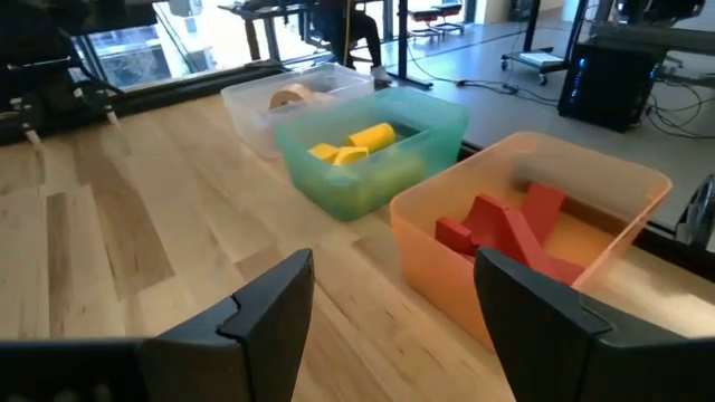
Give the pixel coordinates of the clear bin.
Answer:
[240,101]

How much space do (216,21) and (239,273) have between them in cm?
362.4

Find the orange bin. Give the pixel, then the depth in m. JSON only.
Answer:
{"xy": [447, 268], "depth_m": 0.226}

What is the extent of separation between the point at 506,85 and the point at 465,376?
334.9cm

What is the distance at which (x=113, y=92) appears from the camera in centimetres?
62.6

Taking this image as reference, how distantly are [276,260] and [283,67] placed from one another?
562 mm

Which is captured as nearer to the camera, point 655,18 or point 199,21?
point 655,18

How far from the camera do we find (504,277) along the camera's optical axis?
87 millimetres

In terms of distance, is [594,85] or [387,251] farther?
[594,85]

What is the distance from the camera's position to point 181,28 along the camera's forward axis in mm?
3185

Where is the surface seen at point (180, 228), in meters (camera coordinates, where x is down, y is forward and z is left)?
(0.025, 0.358, 0.182)

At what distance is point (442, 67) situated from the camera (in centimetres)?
363.9

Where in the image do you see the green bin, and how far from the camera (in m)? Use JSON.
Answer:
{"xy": [358, 190], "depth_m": 0.332}

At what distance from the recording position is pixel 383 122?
1.607 feet

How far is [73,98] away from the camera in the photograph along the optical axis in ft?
1.855

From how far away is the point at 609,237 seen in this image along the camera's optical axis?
31.2 centimetres

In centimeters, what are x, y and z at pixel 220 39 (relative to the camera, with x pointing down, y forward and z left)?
(-151.1, 333.8, 133.3)

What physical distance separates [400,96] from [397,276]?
262mm

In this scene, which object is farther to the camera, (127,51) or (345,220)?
(127,51)

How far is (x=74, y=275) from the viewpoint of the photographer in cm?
30.9
